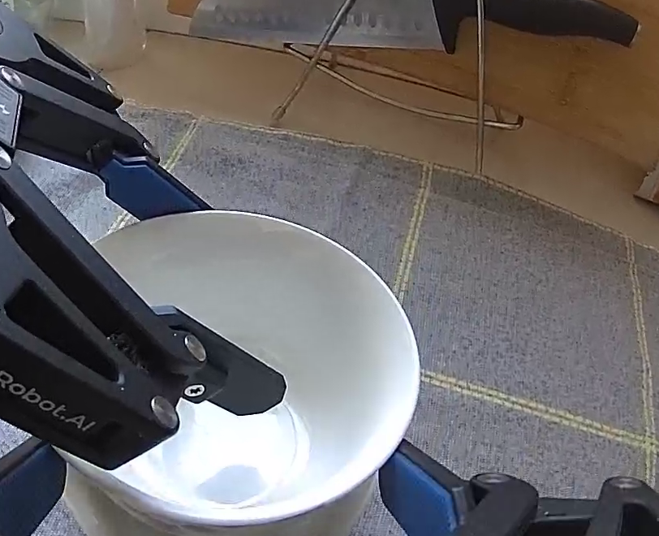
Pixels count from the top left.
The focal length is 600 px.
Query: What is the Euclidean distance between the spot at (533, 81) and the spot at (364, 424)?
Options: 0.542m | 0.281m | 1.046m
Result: 0.281m
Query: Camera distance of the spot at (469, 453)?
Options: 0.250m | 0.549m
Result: 0.250m
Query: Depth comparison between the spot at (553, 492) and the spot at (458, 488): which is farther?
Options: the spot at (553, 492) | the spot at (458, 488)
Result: the spot at (553, 492)
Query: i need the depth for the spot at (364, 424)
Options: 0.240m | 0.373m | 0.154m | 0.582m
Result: 0.154m
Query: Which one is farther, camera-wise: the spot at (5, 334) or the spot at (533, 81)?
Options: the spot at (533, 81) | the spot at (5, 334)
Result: the spot at (533, 81)
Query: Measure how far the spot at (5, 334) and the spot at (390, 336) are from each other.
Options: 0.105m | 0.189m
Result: 0.105m
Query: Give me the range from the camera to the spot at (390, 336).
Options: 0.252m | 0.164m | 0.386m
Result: 0.164m
